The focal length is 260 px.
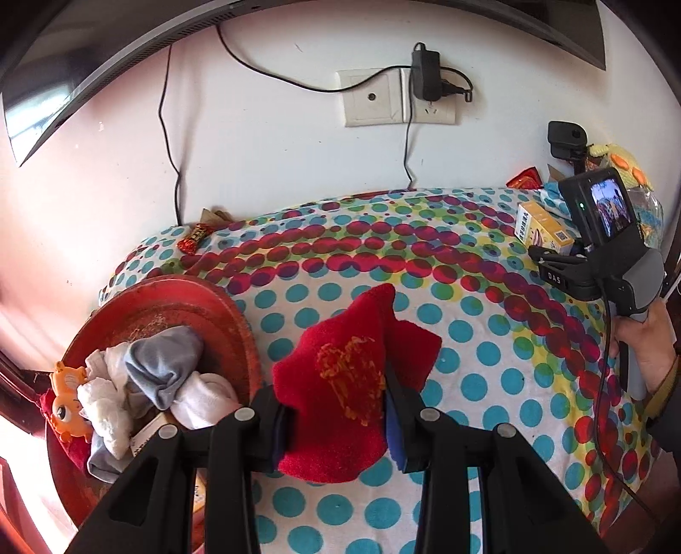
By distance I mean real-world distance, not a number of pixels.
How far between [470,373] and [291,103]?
1.213 ft

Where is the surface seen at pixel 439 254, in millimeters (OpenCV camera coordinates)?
(119, -47, 285)

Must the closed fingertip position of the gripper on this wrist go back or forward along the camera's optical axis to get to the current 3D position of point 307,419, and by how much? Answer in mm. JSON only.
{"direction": "back", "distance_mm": 50}

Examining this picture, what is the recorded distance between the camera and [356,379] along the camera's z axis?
0.291 feet

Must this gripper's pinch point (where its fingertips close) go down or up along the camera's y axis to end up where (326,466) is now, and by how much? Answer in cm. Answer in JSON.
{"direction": "down", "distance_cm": 2.6}

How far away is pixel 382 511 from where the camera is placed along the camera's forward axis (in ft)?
0.427

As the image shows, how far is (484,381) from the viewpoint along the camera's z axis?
0.181m

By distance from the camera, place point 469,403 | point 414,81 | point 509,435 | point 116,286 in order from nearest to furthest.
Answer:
point 509,435, point 469,403, point 414,81, point 116,286

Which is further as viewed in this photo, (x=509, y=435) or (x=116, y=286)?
(x=116, y=286)

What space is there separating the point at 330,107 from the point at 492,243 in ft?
0.910

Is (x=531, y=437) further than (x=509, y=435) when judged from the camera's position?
Yes

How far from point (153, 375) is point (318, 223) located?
280 mm

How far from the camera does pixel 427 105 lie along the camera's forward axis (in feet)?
0.915

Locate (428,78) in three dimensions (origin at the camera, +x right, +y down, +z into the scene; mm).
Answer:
(109, -255, 215)

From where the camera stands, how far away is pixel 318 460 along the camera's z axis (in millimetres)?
79

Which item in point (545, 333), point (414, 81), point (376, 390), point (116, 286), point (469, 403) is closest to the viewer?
point (376, 390)

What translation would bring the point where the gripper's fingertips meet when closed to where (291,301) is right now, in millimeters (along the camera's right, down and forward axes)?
(-45, -27, 134)

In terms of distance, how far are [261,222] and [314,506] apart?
36.3cm

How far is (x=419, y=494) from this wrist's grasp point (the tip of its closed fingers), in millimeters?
117

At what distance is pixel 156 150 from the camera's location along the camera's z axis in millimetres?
279

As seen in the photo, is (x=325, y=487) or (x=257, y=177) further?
(x=257, y=177)

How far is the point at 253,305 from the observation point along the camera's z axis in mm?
266

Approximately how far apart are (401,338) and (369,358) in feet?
0.103

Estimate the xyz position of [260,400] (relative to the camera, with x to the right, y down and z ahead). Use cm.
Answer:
(-2.7, 3.7, 8.4)

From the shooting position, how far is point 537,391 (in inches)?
6.41

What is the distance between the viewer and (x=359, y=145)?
330 millimetres

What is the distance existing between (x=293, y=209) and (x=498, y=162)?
366mm
